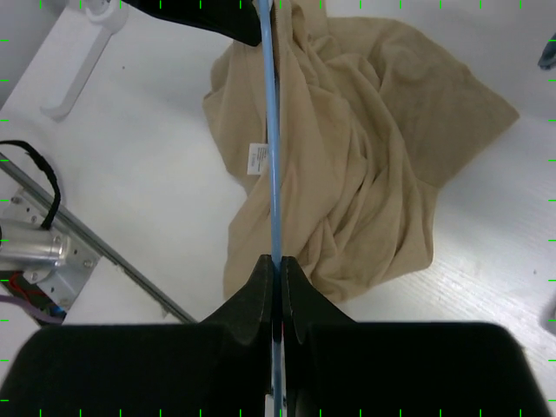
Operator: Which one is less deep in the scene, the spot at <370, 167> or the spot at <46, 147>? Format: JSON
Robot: {"result": "spot at <370, 167>"}
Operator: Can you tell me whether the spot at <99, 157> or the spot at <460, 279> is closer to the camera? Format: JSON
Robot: {"result": "spot at <460, 279>"}
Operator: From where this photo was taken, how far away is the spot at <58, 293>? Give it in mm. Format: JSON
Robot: {"result_mm": 451}
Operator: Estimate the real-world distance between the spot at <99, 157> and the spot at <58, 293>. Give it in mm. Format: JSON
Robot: {"result_mm": 195}
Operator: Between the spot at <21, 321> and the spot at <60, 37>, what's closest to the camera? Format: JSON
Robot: {"result": "spot at <21, 321>"}
